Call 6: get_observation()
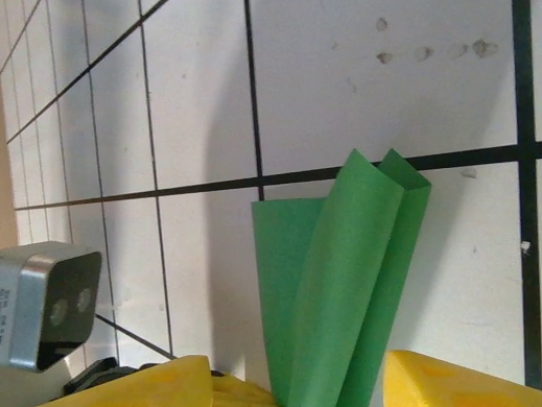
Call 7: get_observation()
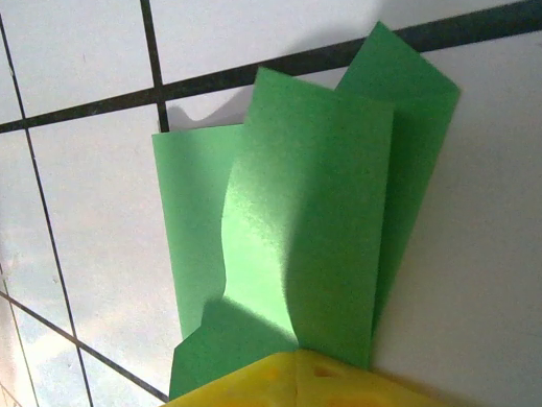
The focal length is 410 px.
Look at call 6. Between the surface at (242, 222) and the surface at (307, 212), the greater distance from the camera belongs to the surface at (242, 222).
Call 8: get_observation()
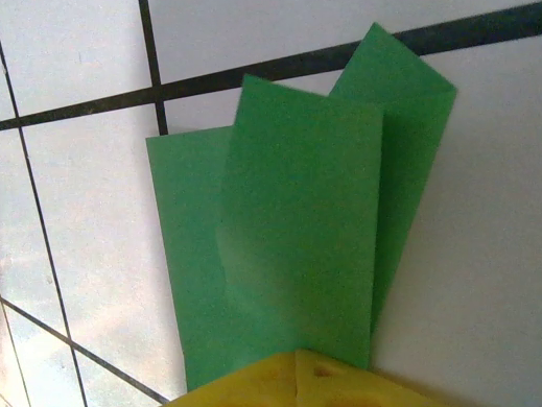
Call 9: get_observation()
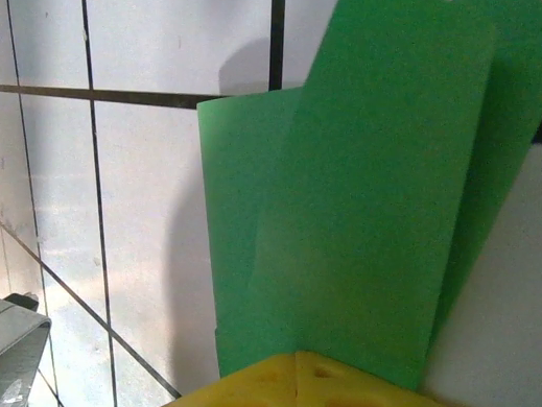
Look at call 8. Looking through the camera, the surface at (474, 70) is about 0.06 metres away.
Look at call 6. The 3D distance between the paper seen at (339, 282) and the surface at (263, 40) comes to 0.10 metres.
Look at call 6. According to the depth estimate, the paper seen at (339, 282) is 0.12 metres from the camera.
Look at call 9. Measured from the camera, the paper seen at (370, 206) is 0.07 metres away.
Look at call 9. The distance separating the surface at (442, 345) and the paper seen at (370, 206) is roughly 0.03 metres.
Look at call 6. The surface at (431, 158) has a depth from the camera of 0.11 metres.
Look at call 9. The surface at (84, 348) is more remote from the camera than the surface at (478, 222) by 0.15 metres.
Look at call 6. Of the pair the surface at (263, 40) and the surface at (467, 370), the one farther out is the surface at (263, 40).
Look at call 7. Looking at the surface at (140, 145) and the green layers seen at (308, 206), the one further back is the surface at (140, 145).
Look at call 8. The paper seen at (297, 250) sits 0.08 metres from the camera.
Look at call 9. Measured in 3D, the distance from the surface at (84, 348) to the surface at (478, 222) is 0.21 metres.
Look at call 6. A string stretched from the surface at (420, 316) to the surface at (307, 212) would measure 0.05 metres.
